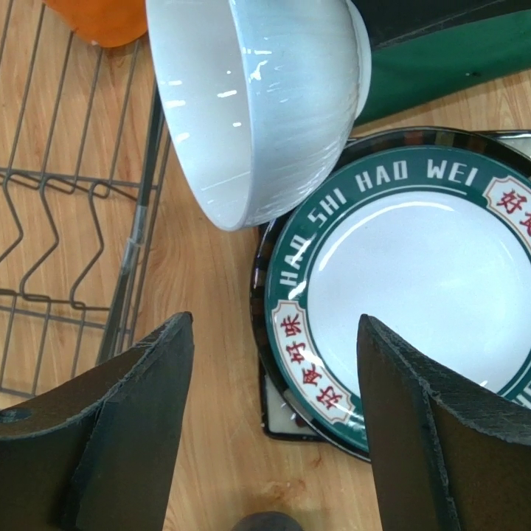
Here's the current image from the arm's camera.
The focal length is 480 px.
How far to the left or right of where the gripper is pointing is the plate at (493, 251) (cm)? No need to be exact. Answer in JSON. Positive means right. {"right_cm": 14}
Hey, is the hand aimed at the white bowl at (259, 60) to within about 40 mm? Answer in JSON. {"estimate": false}
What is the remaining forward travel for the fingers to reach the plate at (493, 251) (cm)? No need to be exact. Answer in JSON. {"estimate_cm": 13}
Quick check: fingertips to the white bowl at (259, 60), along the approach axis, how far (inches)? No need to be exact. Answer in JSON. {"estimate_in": 2}
